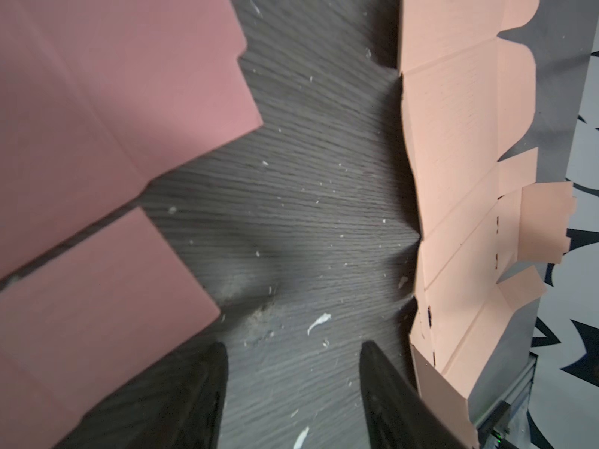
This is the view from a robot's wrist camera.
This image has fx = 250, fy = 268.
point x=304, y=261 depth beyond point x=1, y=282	5.8cm
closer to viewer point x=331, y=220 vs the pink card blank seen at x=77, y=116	the pink card blank seen at x=77, y=116
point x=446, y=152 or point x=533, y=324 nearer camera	point x=446, y=152
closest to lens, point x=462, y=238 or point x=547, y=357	point x=462, y=238
